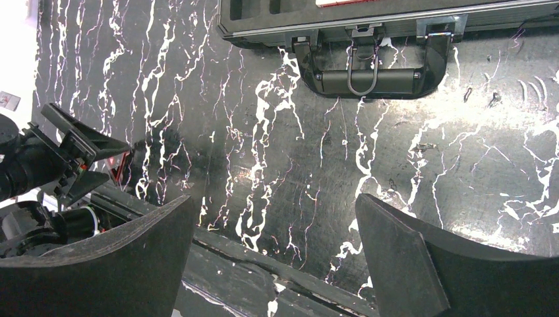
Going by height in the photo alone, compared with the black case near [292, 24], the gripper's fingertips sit lower.
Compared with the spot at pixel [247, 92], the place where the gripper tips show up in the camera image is lower.
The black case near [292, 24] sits 200 millimetres from the gripper's fingertips.
